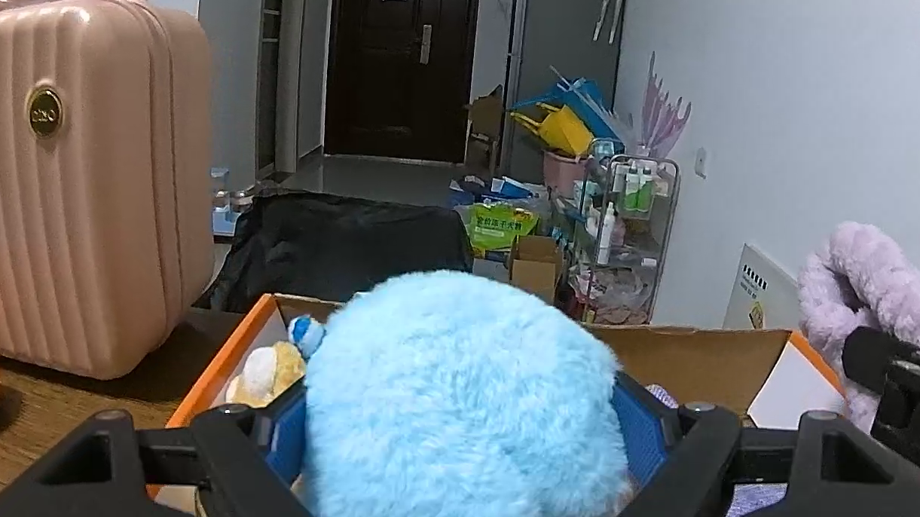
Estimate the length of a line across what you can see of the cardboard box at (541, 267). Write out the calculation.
True size ≈ 18.7 cm
Opposite edges: (509, 259), (560, 273)
Size in the image = √((560 - 509)² + (273 - 259)²) = 53 px
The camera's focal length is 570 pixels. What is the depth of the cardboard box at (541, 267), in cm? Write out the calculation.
Depth = focal length · true size / size in the image = 570 · 18.7 / 53 = 201.1 cm
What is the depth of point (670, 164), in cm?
178.7
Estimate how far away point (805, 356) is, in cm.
29.7
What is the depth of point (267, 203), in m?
1.127
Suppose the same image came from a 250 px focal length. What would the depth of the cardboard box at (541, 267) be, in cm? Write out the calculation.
Depth = focal length · true size / size in the image = 250 · 18.7 / 53 = 88.2 cm
